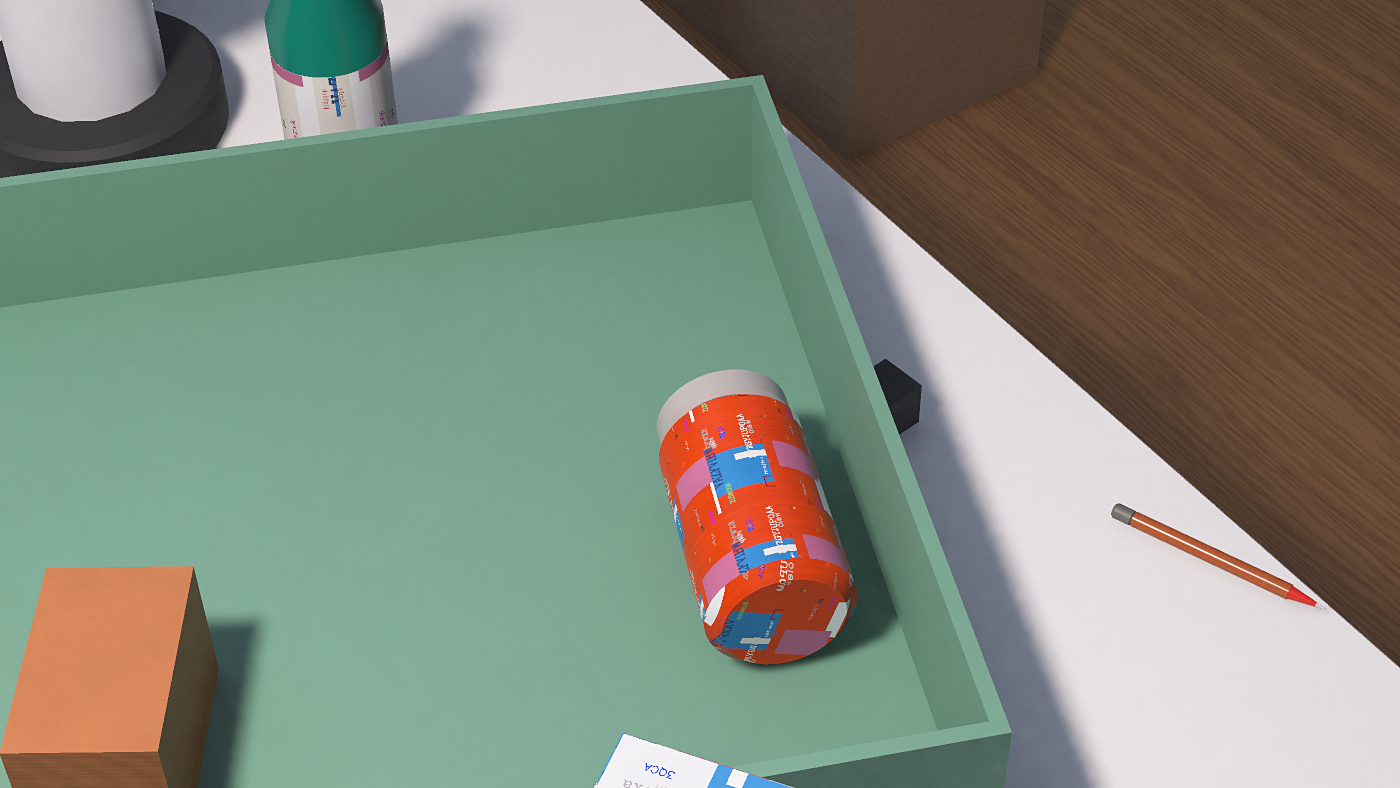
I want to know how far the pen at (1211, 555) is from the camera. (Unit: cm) 98.6 cm.
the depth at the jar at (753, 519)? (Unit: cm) 92.3 cm.
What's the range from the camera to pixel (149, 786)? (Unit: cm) 85.9 cm.
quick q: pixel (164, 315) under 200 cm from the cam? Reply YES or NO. YES.
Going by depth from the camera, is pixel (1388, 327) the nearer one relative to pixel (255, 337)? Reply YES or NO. NO.
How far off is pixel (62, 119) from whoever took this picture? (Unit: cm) 115.6 cm.
